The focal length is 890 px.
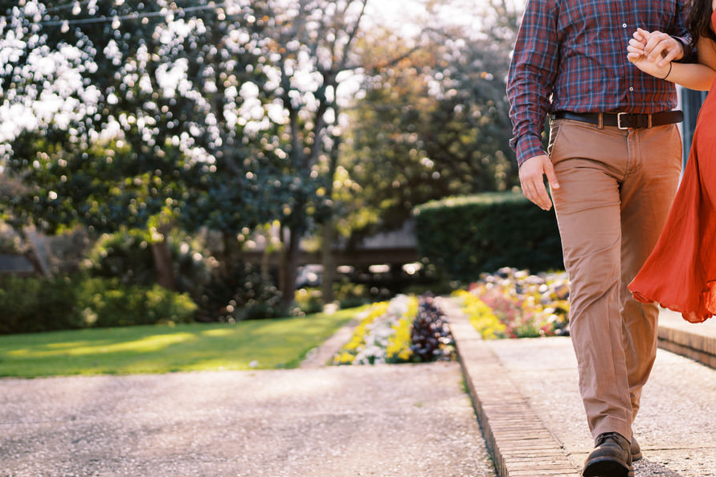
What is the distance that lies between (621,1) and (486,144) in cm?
2485

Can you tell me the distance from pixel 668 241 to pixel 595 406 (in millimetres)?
542

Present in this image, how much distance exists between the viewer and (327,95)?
1977 centimetres

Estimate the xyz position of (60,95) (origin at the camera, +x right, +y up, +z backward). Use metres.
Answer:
(-5.06, 2.48, -15.70)

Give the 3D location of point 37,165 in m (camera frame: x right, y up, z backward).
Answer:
(-5.62, 1.32, -16.32)

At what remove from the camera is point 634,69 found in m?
2.74

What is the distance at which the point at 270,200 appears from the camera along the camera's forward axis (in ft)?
51.6

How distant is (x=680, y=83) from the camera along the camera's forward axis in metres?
2.65

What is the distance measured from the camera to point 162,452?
3923mm

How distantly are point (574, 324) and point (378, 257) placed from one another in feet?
118

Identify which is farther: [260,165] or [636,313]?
[260,165]

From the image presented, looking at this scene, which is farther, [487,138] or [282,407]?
[487,138]

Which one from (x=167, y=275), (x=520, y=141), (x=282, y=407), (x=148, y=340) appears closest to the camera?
(x=520, y=141)

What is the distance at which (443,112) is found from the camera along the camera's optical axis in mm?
27806

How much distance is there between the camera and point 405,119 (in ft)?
90.5

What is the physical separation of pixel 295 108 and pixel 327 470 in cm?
1617

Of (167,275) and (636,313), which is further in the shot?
(167,275)

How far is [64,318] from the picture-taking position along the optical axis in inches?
596

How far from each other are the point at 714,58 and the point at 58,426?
361cm

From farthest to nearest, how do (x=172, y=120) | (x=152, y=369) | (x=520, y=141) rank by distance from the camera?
1. (x=172, y=120)
2. (x=152, y=369)
3. (x=520, y=141)

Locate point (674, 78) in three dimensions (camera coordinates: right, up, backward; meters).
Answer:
(0.95, 0.48, -2.56)

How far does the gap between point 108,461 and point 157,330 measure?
29.9ft

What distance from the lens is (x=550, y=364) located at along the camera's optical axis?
5.18 m
